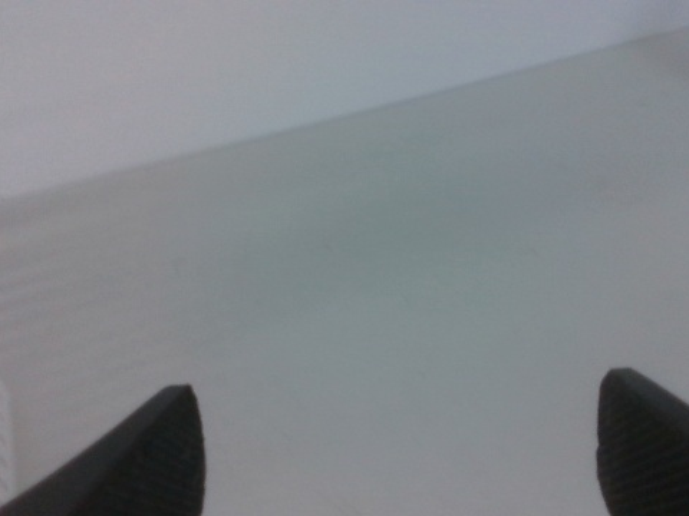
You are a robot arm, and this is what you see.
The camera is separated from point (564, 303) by 48 cm.
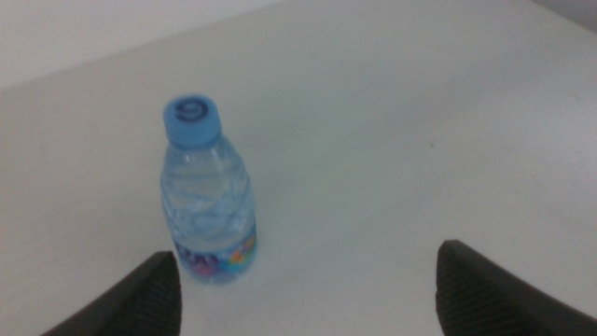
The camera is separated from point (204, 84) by 52 cm.
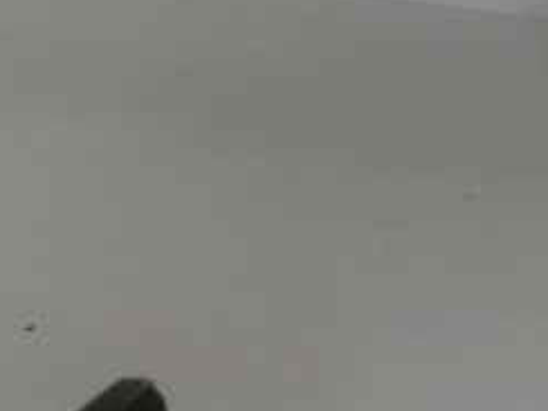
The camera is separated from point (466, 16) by 62 cm.
